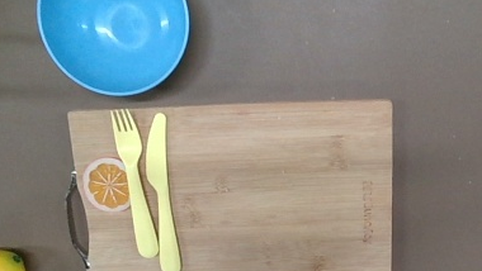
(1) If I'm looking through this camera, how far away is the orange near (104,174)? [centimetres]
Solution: 50.6 centimetres or so.
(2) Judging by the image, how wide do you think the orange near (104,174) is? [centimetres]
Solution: 4.5 centimetres, roughly.
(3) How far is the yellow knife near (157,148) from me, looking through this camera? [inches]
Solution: 19.8 inches or so.
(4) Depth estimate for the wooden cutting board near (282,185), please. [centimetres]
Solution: Looks like 51.6 centimetres.
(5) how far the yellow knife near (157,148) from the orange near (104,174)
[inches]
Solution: My estimate is 2.5 inches.
